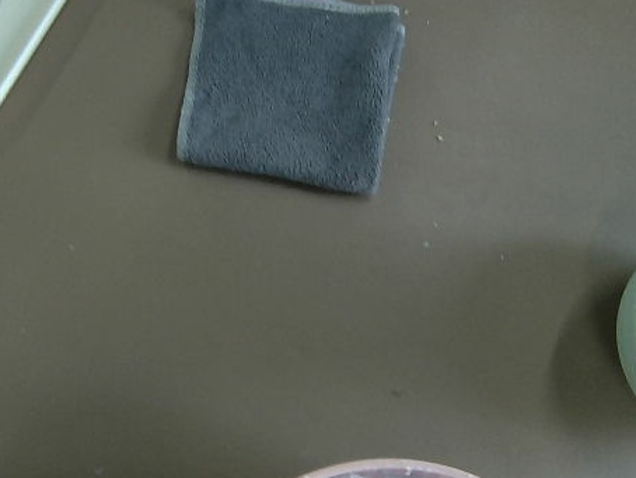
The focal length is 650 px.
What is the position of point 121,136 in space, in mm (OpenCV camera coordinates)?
(-119, -62, 386)

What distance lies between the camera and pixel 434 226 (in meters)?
0.40

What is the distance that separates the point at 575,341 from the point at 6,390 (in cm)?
32.4

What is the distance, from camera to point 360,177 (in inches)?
15.04

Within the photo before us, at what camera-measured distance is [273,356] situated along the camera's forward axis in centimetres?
36.5

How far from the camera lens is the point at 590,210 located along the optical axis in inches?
16.13

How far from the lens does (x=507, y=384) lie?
0.38 m

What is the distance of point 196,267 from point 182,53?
13.7cm

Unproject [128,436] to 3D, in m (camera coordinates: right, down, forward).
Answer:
(-0.103, 0.108, 0.345)

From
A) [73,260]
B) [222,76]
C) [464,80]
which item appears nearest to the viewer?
[73,260]

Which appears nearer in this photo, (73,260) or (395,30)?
(73,260)

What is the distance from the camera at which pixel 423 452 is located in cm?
36.3

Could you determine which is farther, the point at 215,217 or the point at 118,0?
the point at 118,0

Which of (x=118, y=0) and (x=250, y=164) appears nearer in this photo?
(x=250, y=164)

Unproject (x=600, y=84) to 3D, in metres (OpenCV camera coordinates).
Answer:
(0.182, -0.100, 0.433)

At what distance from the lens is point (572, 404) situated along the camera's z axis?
0.38 metres

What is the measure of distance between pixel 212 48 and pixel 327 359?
0.20m

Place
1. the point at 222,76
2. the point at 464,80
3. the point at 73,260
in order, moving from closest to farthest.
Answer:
the point at 73,260
the point at 222,76
the point at 464,80

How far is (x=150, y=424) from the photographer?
34.8 cm

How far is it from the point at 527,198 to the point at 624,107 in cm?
9.3

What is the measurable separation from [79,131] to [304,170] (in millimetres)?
138

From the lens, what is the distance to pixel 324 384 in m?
0.36

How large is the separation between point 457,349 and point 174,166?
0.20 meters
